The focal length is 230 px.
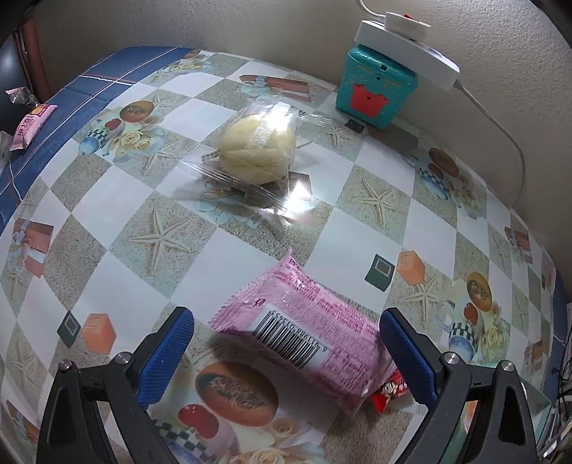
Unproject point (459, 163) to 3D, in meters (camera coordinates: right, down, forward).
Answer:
(0.254, -0.104, 0.262)

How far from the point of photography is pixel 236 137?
0.154 metres

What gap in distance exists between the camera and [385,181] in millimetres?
210

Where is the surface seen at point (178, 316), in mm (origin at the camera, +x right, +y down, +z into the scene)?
(-51, 39, 95)

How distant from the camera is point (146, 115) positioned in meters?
0.206

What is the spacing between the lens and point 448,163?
25.5cm

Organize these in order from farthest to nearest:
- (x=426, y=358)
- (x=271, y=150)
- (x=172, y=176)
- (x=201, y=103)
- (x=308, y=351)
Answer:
(x=201, y=103), (x=172, y=176), (x=271, y=150), (x=308, y=351), (x=426, y=358)

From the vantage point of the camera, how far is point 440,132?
262mm

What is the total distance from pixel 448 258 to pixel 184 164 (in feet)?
0.849

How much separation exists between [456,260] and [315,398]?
0.183 metres

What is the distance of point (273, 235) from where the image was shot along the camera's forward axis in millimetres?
165

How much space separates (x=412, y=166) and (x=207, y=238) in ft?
0.747

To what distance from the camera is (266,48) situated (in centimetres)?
27.6

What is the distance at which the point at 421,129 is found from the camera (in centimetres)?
27.7

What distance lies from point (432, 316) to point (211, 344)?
171mm

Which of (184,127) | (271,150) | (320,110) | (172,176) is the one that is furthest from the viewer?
(320,110)

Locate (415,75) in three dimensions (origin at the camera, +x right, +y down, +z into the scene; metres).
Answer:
(0.140, -0.173, 0.180)

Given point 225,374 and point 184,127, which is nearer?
point 225,374

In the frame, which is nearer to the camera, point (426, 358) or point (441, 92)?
point (426, 358)

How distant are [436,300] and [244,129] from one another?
20.5 cm

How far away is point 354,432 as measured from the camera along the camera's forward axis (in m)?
0.109

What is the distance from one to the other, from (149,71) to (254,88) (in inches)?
7.50
